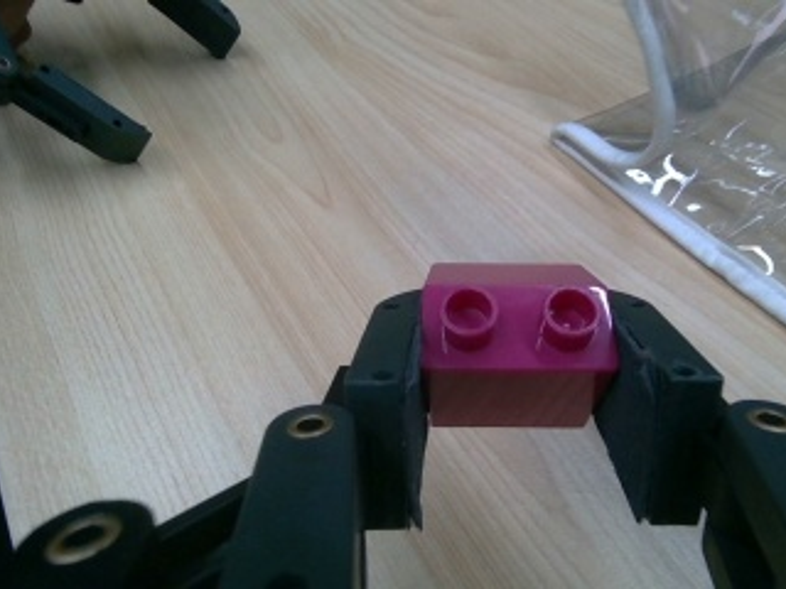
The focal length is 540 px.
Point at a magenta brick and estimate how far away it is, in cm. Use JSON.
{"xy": [519, 337], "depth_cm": 8.5}
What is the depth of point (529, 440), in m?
0.16
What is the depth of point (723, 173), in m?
0.23
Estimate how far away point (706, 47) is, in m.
0.29
